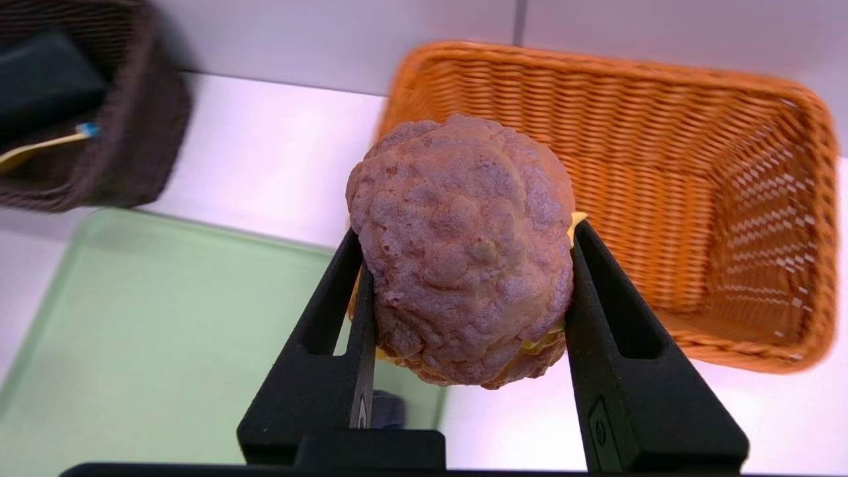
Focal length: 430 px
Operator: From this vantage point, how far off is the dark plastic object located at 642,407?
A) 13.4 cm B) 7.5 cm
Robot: B)
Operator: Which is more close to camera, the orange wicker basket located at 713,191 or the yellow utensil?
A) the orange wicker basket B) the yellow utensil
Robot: A)
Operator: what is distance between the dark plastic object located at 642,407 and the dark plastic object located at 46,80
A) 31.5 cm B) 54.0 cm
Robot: B)
